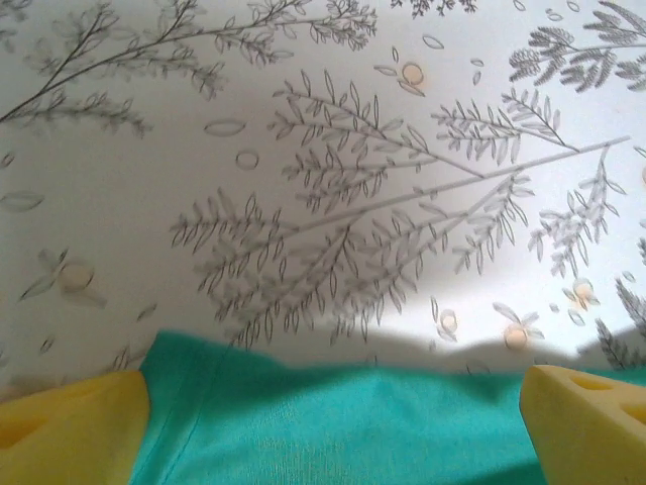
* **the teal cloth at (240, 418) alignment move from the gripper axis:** left: 2.5 centimeters; down: 1.7 centimeters
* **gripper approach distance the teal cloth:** 0.5 centimeters
